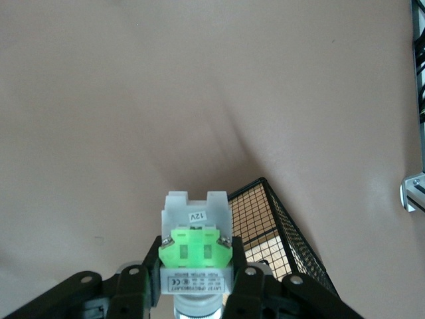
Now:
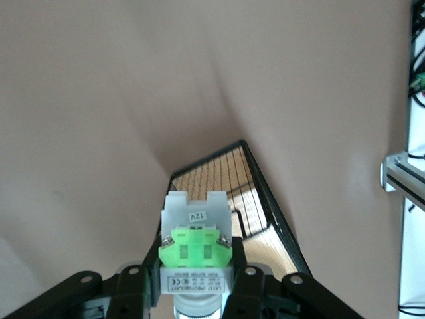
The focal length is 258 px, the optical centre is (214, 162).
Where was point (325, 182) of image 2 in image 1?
[346, 207]
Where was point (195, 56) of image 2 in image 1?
[212, 109]
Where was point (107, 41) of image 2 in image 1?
[132, 106]
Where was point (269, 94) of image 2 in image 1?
[283, 134]
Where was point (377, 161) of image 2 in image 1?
[396, 184]
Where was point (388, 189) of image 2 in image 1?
[409, 210]
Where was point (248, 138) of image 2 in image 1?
[267, 176]
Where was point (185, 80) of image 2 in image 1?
[204, 131]
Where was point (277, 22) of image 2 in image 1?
[284, 72]
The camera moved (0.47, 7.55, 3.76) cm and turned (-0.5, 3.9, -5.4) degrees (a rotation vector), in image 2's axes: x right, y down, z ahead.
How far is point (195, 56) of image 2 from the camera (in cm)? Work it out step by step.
Same point in image 1: (212, 109)
Lens distortion: small
With the camera's turn undone = (212, 109) rotated by (0.5, -3.9, 5.4) degrees = (200, 106)
Disparity in y = 106 - 56 = 50 px
Pixels from centre = 106 - 162 = -56 px
Depth = (focal length * move down - pixels from centre * move ahead) / disparity = (258 * 7.55 - (-56) * 3.76) / 50 = (1947.9 - (-210.56)) / 50 = 2158.46 / 50 = 43.2 cm
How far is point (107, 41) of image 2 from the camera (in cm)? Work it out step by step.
Same point in image 1: (132, 106)
Lens distortion: small
With the camera's turn undone = (132, 106) rotated by (0.5, -3.9, 5.4) degrees = (118, 94)
Disparity in y = 94 - 41 = 53 px
Pixels from centre = 94 - 162 = -68 px
Depth = (focal length * move down - pixels from centre * move ahead) / disparity = (258 * 7.55 - (-68) * 3.76) / 53 = (1947.9 - (-255.68)) / 53 = 2203.58 / 53 = 41.6 cm
